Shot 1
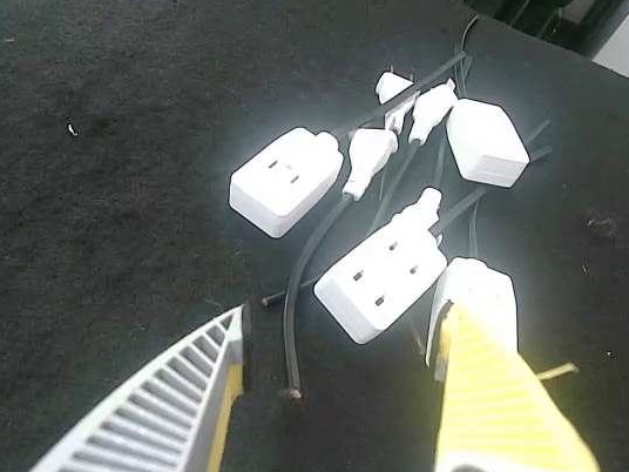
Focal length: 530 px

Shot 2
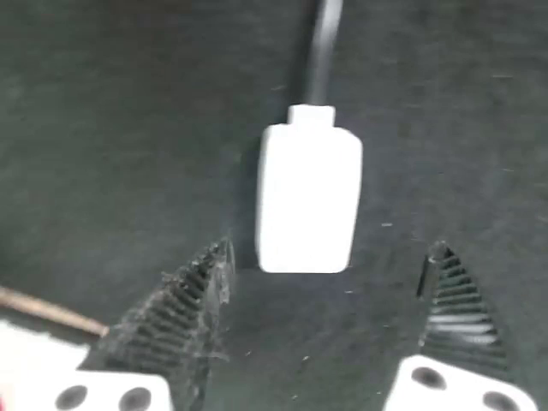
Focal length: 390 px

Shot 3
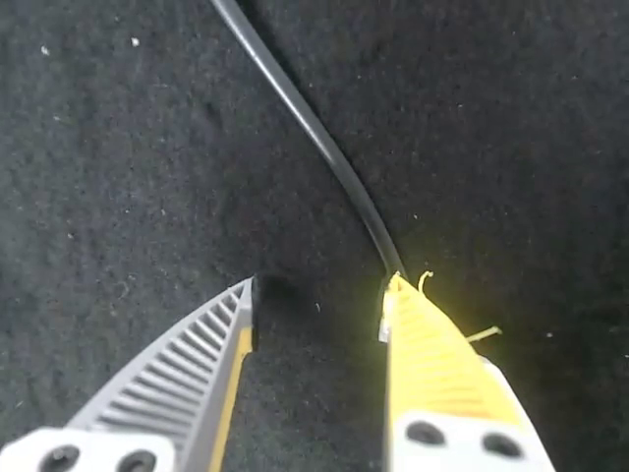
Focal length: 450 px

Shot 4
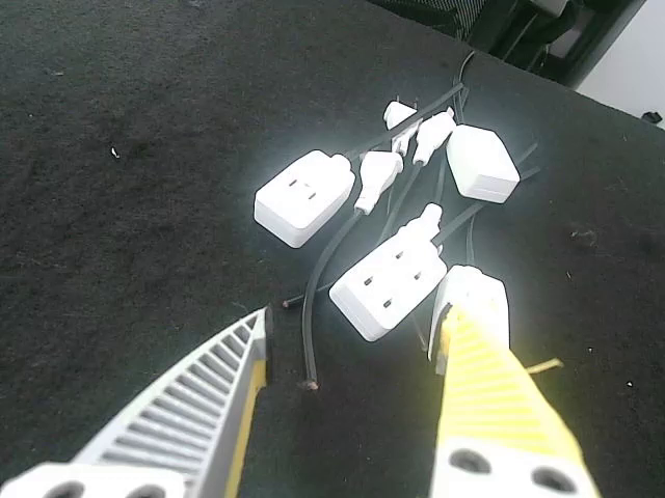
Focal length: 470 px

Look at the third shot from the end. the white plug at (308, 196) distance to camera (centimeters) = 13
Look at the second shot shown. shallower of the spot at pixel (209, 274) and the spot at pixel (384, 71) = spot at pixel (209, 274)
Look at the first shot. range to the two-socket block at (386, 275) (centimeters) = 20
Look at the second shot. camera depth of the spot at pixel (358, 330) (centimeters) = 17
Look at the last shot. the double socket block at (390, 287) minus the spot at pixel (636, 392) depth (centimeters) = -4
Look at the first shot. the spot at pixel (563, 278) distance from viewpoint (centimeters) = 26
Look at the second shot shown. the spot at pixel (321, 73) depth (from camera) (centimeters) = 13
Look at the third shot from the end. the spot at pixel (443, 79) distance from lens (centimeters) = 14
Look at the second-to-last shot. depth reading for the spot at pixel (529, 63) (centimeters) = 12
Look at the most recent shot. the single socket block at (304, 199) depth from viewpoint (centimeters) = 22
